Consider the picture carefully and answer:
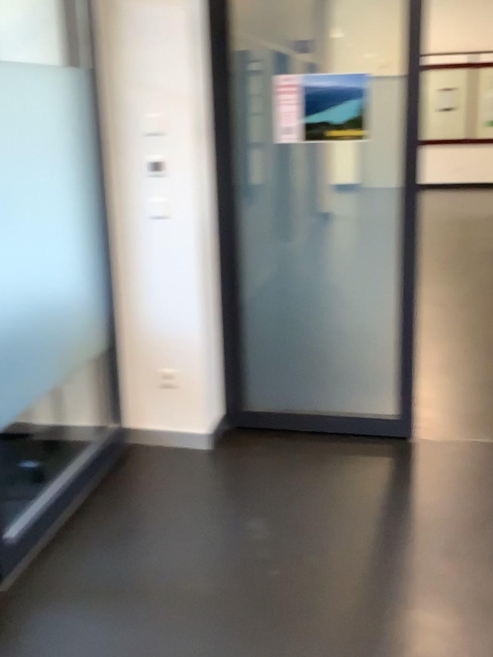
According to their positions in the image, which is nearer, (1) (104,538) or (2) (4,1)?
(1) (104,538)

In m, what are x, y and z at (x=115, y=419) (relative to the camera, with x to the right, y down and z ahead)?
(-0.63, 0.44, 3.76)

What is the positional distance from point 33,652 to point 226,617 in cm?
59

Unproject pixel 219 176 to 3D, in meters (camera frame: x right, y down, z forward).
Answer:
(-0.13, -0.71, 3.55)

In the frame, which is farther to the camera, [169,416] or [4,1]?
[169,416]

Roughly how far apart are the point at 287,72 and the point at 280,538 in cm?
200

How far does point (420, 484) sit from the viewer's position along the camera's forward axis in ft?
10.7

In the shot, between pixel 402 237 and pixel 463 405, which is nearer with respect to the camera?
pixel 402 237

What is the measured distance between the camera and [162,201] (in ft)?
11.4

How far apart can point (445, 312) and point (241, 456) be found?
1161 millimetres

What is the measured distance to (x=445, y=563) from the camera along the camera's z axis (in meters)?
2.69

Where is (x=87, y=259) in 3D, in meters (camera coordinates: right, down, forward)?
(-0.73, -0.32, 3.51)

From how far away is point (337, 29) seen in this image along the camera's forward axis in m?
3.30

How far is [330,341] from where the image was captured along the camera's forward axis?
377cm

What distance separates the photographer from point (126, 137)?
335cm

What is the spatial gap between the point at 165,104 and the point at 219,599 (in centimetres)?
205

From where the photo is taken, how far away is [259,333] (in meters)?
3.79

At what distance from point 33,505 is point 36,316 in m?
0.78

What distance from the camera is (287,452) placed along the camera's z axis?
11.9ft

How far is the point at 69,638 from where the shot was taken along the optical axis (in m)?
2.42

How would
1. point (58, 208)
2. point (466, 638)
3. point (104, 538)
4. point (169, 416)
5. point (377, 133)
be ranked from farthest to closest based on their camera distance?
point (169, 416) > point (377, 133) > point (58, 208) > point (104, 538) > point (466, 638)

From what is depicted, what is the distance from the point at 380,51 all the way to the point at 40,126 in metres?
1.48

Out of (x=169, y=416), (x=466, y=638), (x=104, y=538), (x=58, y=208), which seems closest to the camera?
(x=466, y=638)
